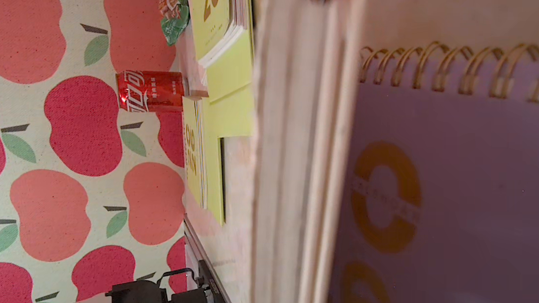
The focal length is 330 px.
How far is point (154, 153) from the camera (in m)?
0.752
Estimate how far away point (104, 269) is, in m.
0.772
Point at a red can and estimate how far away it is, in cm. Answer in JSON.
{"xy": [148, 90], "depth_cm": 56.1}
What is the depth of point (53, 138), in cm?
66.3
